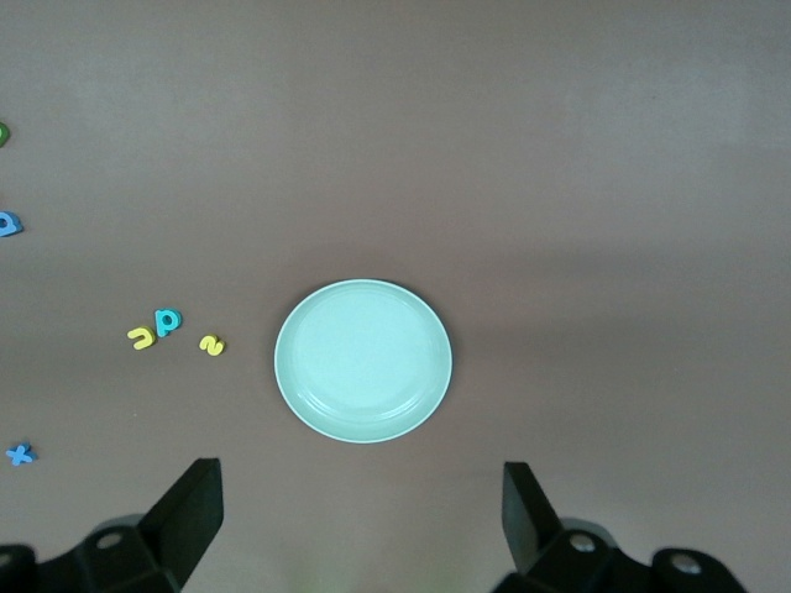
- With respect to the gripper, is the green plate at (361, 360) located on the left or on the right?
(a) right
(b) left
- (b)
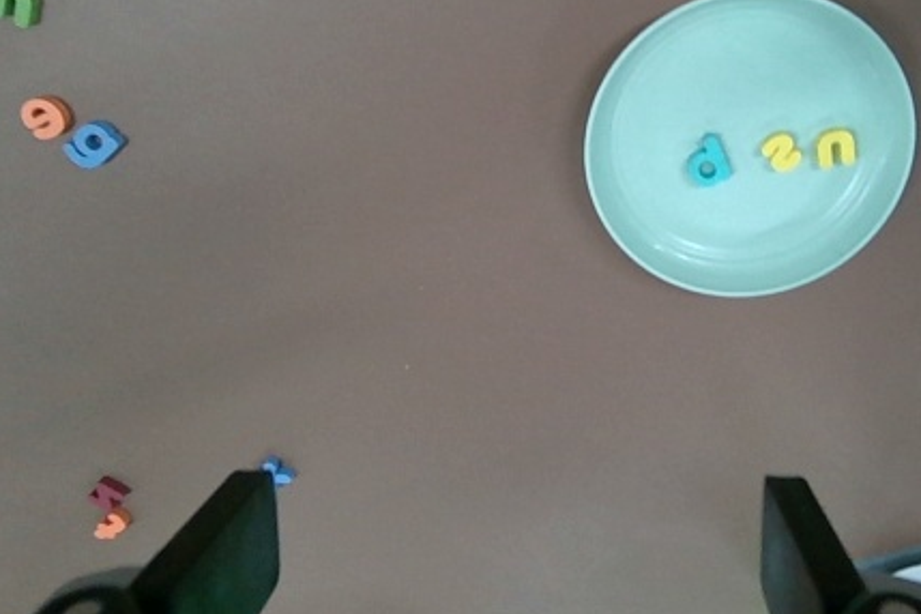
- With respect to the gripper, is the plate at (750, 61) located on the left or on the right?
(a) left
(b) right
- (b)
